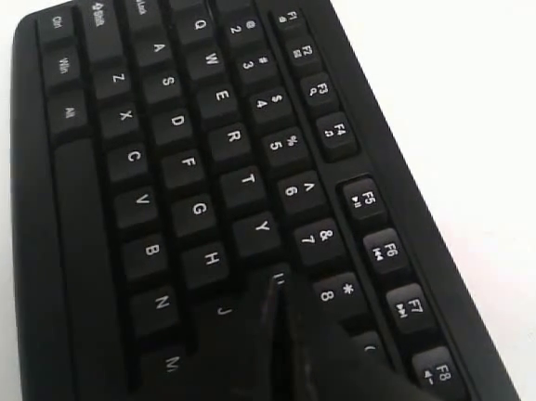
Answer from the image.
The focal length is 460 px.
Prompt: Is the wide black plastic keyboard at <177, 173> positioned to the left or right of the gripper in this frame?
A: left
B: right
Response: A

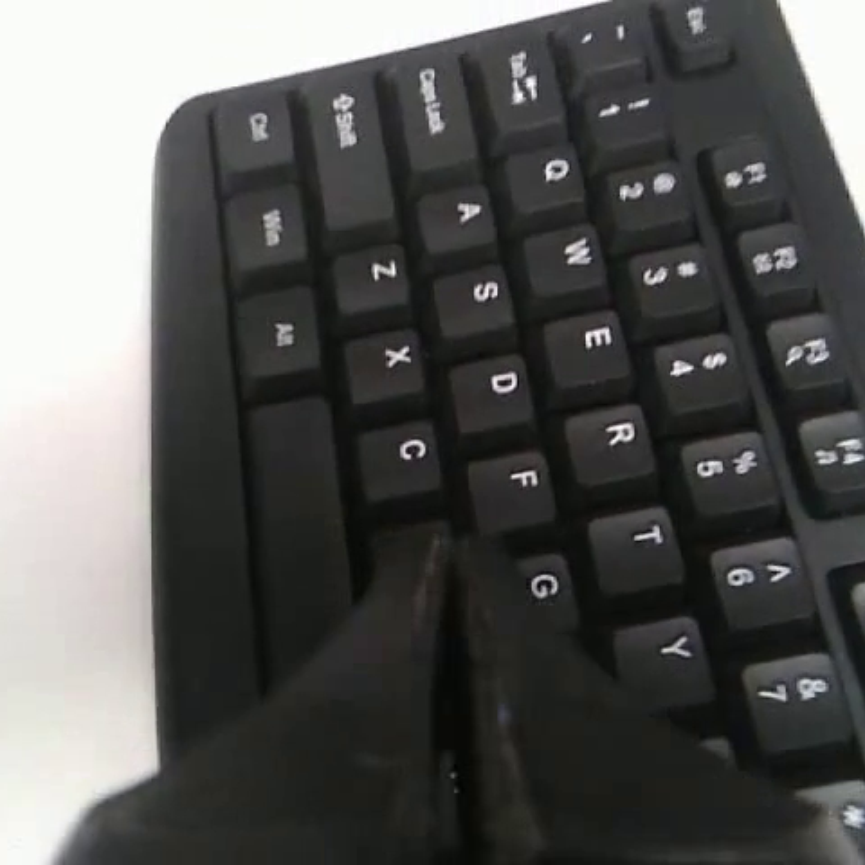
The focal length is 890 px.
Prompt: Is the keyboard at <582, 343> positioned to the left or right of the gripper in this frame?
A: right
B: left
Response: A

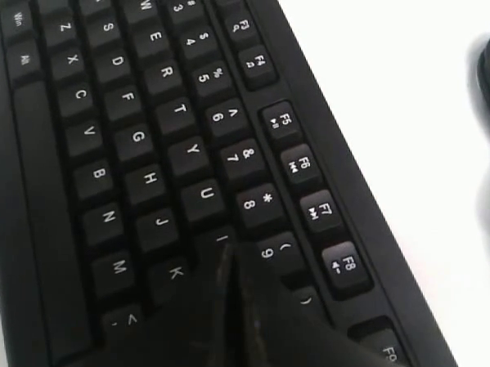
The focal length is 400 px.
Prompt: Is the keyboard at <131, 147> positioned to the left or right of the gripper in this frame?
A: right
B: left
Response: B

